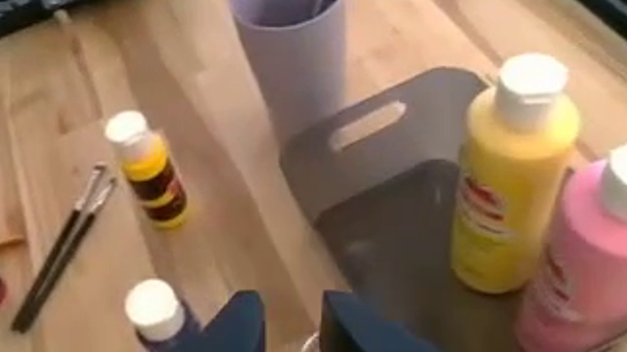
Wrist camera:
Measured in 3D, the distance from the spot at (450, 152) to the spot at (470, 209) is 0.12 m.
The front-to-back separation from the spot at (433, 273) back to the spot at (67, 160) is 0.10 m.
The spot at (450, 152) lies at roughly 0.46 m from the camera.
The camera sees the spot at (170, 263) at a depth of 0.44 m.
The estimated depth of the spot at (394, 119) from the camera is 0.43 m.
